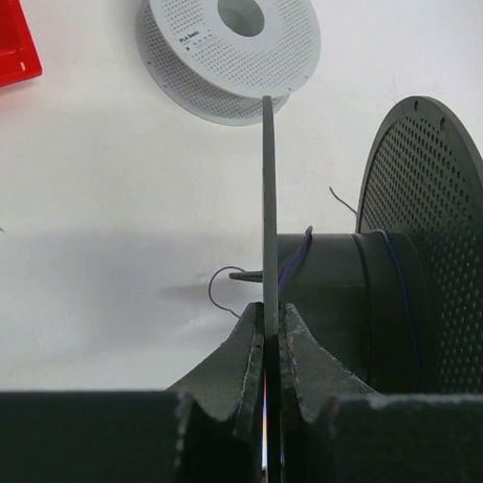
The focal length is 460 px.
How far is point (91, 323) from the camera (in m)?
0.419
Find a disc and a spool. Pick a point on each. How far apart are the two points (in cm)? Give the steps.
Disc: pixel (221, 107), depth ~ 52.5 cm
Spool: pixel (231, 51), depth ~ 47.1 cm
Gap across the image ~ 4.4 cm
Depth gap = 52.5 - 47.1 = 5.4 cm
Distance = sqrt(gap across the image**2 + depth gap**2) = sqrt(4.4**2 + 5.4**2) = 7.0 cm
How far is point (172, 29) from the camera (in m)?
0.443
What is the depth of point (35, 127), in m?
0.430
